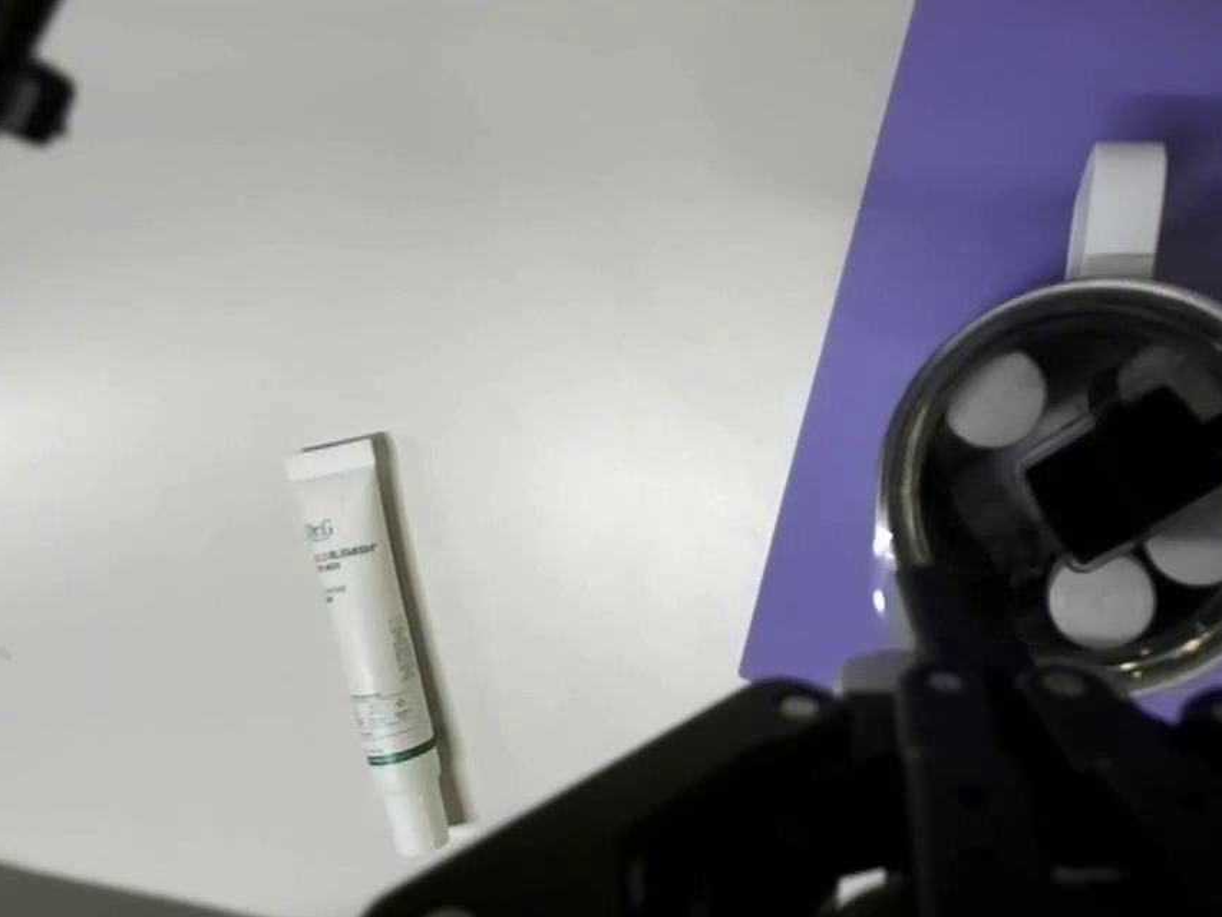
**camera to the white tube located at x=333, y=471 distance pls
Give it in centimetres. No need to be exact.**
35 centimetres

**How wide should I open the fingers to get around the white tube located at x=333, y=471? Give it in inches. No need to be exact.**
1 inch

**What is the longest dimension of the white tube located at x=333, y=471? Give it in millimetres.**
143 millimetres

